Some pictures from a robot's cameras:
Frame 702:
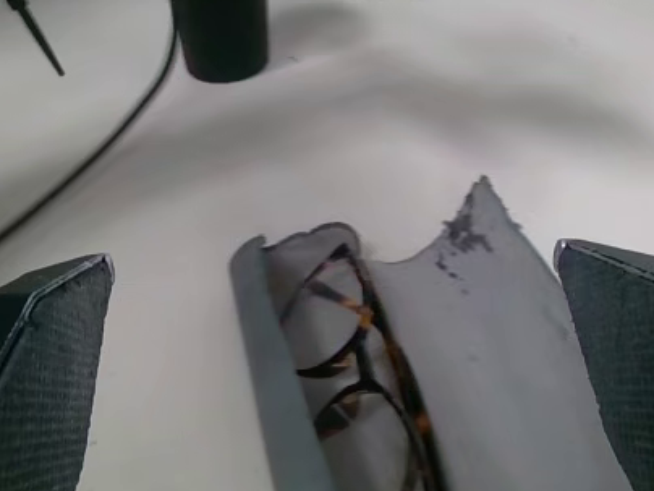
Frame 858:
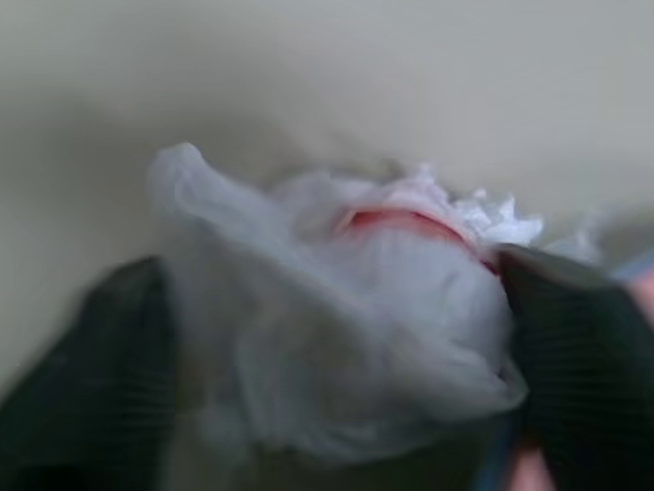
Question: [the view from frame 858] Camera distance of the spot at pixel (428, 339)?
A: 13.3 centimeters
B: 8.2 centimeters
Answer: B

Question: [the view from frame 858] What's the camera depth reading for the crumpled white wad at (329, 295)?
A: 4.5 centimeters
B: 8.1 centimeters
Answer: B

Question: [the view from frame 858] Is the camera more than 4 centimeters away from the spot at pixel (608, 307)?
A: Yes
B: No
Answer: A

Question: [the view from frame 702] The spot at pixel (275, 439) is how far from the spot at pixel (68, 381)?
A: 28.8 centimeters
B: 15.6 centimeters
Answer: B

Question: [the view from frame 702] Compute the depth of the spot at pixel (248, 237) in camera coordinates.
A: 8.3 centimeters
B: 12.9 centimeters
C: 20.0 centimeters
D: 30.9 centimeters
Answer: D

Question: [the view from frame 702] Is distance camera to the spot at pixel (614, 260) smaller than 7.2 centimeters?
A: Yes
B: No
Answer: B

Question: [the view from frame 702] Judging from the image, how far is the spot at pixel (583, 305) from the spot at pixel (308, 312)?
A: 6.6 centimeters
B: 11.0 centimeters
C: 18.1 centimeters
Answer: C

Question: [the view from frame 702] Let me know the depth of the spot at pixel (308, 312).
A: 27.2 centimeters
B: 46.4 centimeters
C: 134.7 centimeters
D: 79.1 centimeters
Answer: A

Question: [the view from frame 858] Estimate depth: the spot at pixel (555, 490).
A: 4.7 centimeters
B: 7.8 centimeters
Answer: B

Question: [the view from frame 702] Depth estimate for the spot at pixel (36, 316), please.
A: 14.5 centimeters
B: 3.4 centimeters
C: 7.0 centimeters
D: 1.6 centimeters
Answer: C

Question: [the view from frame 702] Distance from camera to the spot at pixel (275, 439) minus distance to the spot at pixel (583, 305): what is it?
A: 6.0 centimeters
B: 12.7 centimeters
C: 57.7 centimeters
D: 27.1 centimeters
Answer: B

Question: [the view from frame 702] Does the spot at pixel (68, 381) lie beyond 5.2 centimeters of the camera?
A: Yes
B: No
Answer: A

